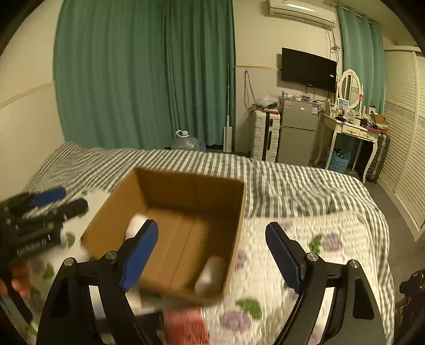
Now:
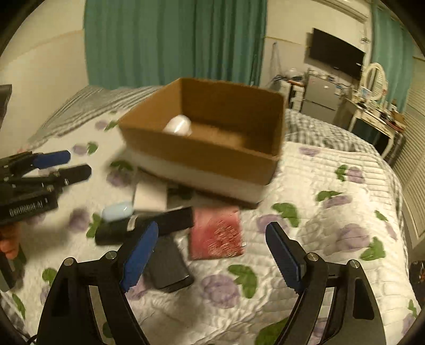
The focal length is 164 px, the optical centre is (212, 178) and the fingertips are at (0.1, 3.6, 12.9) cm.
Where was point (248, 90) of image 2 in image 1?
[205, 178]
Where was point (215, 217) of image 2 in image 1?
[183, 317]
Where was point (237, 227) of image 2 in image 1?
[202, 325]
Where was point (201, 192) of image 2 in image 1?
[168, 292]
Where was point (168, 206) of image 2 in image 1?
[142, 306]
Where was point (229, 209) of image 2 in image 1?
[195, 310]
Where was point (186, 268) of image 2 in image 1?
out of view
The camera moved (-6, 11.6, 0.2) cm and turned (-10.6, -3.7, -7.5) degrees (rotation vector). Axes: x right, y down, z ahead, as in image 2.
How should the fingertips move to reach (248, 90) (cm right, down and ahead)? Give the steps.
Match in image 1: (205, 178)
Lens distortion: too large to triangulate
Estimated depth: about 27.5 cm
Right of the camera: about 6.8 cm
Down from the camera: about -16.7 cm
From the fingertips = (right, down, depth) - fingertips = (6.8, -16.7, 27.5) - (0.1, 3.6, 12.9) = (6.7, -20.3, 14.6) cm
Between the fingers? no
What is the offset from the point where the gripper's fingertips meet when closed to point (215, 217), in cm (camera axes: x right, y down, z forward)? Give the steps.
Match in image 1: (183, 317)
Lens distortion: too large to triangulate
Estimated depth: about 21.4 cm
Right of the camera = (x - centre x) * depth / focal length = (215 - 212) * 21.4 / 164 = 0.4 cm
Down from the camera = (y - centre y) * depth / focal length = (217 - 178) * 21.4 / 164 = 5.1 cm
From the fingertips = (right, down, depth) - fingertips = (0.4, 5.1, 21.4) - (0.1, 3.6, 12.9) = (0.3, 1.5, 8.5) cm
Between the fingers? no
